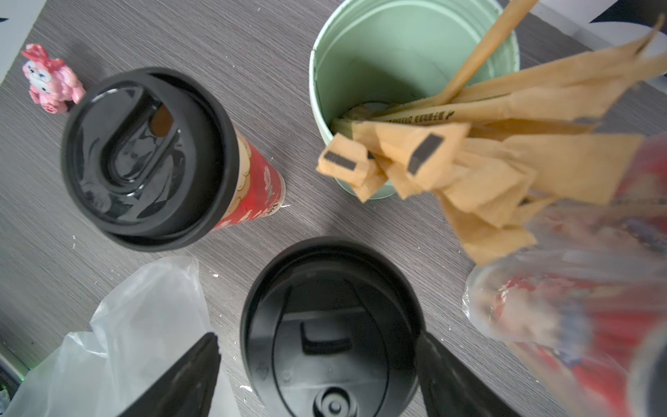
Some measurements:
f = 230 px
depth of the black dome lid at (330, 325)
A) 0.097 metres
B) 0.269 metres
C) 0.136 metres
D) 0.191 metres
A
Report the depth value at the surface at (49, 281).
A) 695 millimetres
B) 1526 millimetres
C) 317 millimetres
C
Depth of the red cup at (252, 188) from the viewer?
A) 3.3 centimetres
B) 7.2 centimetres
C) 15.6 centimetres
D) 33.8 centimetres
C
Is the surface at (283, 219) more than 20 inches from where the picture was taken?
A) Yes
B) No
B
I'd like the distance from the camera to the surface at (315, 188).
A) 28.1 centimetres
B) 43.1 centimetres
A
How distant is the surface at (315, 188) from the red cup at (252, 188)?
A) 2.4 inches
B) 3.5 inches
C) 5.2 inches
C
